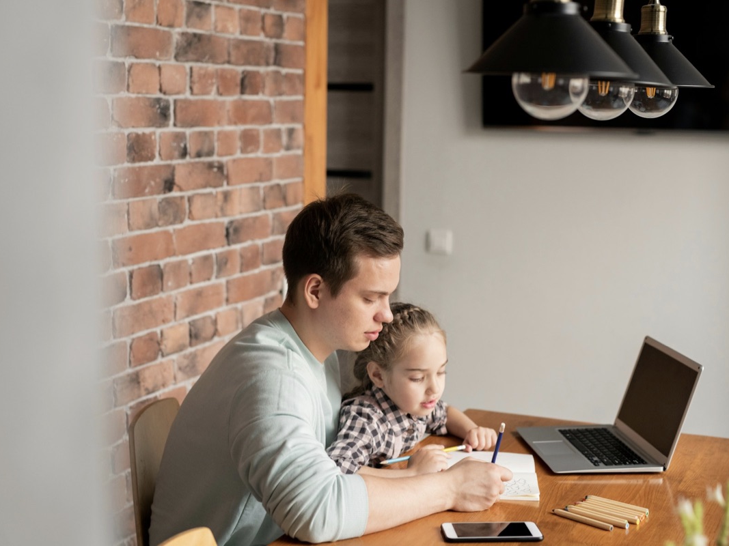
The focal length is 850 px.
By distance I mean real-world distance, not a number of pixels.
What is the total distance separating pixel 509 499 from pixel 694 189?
1.91m

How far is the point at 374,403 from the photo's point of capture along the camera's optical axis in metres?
1.75

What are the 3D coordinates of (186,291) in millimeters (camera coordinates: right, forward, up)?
(-492, 2348, -52)

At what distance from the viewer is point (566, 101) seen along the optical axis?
1.08m

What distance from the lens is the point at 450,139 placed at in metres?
3.32

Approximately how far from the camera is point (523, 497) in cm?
152

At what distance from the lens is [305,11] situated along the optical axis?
284 centimetres

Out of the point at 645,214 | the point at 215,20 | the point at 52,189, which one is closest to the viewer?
the point at 52,189

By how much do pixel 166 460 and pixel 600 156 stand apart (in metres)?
2.14

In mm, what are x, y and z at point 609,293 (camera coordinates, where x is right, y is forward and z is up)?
(919, 3157, -78)

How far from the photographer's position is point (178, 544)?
42.1 inches

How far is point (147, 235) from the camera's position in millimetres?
2169

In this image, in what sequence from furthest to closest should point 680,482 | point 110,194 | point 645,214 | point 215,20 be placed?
1. point 645,214
2. point 215,20
3. point 110,194
4. point 680,482

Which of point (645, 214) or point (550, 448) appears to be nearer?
point (550, 448)

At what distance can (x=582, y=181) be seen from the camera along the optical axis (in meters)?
3.15

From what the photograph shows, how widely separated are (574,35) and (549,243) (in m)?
2.19

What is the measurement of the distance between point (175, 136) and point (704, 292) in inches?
76.7

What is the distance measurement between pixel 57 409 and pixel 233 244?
2.33 meters

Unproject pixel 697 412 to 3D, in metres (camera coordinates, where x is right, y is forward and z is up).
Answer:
(1.22, 3.07, -0.51)

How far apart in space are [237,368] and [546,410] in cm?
210

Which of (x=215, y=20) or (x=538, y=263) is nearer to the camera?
(x=215, y=20)

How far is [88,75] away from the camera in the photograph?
243mm

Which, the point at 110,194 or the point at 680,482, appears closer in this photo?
the point at 680,482
